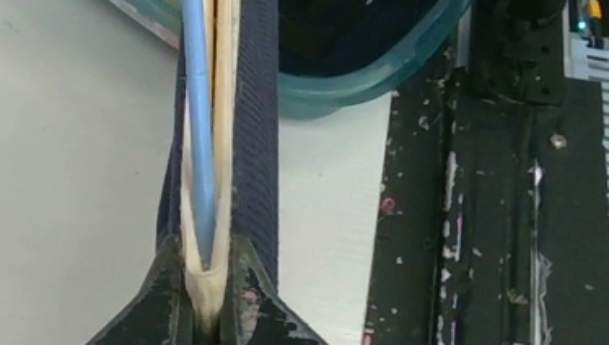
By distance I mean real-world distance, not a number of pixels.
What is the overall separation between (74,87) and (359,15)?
0.721 ft

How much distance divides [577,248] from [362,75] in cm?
19.3

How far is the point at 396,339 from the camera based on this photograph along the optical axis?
1.564ft

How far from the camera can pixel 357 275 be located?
0.480 meters

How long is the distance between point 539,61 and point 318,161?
0.630ft

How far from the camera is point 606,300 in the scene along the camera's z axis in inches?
19.19

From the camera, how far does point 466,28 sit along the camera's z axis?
1.936 feet

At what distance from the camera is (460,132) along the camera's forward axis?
53.9 cm

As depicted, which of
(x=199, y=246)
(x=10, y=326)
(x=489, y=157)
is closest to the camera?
(x=199, y=246)

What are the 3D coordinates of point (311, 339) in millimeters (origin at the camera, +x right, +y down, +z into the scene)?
(1, 21, 92)

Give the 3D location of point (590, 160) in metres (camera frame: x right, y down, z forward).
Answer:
(0.204, -0.009, 0.537)

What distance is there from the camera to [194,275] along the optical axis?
0.115m

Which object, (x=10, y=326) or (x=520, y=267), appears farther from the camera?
(x=520, y=267)

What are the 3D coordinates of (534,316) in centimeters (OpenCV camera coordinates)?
(14.6, 9.3, 47.6)

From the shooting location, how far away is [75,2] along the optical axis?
0.560 metres

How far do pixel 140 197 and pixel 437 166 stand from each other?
0.722ft

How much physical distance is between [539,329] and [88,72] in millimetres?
368

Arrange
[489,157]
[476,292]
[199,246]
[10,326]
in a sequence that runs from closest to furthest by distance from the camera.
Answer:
[199,246] < [10,326] < [476,292] < [489,157]

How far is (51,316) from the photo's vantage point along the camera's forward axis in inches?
17.41

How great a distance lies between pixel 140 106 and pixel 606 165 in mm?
343

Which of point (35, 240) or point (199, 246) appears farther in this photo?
point (35, 240)

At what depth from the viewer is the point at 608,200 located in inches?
20.60

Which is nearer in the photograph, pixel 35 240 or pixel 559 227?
pixel 35 240
